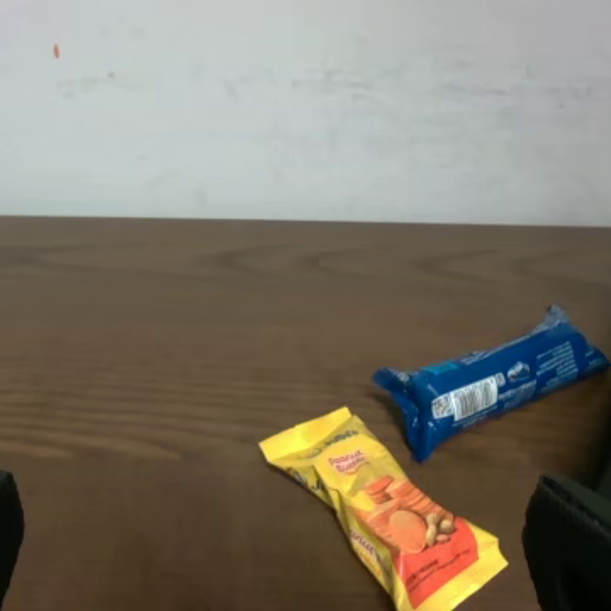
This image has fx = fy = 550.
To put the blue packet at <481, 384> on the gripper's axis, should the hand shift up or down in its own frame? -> Down.
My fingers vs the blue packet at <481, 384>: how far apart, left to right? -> 12.4 cm to the right.
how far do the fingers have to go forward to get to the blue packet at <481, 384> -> Approximately 19.7 cm.
